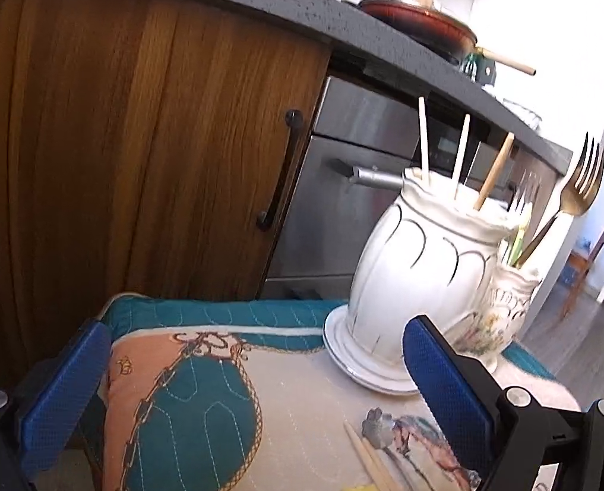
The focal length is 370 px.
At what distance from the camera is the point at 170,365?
0.701ft

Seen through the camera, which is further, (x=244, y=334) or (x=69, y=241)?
(x=69, y=241)

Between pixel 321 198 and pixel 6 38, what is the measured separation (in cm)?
42.1

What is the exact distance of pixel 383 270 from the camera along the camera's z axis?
0.739 feet

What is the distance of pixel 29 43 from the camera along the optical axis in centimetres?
21.9

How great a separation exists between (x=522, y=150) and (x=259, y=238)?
2.310 feet

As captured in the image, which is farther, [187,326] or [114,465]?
[187,326]

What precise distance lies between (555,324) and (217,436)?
241.5 centimetres

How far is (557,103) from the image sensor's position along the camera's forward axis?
0.960 metres

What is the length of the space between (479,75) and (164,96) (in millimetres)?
1137

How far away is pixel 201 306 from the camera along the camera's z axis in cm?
27.7

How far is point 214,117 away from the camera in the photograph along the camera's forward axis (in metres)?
0.358

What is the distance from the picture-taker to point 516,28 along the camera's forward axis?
103.2 centimetres

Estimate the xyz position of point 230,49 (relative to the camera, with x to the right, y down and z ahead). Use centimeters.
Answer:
(-6.8, -19.8, 32.8)

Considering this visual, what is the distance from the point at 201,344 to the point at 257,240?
9.65 inches

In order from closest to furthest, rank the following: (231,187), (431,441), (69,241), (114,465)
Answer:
(114,465) → (431,441) → (69,241) → (231,187)

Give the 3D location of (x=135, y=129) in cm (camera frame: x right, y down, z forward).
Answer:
(-16.2, -11.4, 32.0)

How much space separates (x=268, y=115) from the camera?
1.277 ft

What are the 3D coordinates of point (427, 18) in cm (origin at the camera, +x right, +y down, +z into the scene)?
(30.0, -49.4, 67.1)

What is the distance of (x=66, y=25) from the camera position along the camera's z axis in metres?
0.231

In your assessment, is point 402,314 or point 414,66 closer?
point 402,314

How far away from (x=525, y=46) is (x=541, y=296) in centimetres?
91.8

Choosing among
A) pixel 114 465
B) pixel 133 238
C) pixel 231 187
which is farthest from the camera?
pixel 231 187
